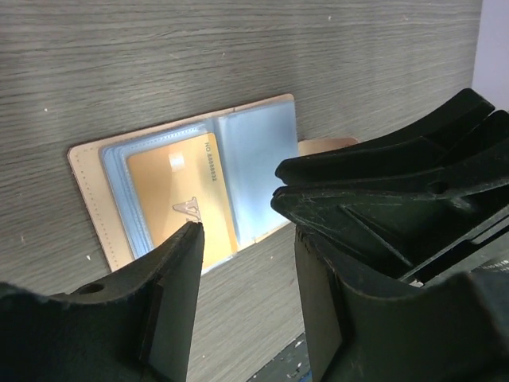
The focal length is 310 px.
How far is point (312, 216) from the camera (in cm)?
16.7
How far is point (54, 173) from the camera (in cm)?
15.0
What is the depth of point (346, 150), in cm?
18.6
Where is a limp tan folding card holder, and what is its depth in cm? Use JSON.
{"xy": [85, 162], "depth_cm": 15.6}
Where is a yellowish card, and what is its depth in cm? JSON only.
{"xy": [177, 177], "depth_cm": 18.6}
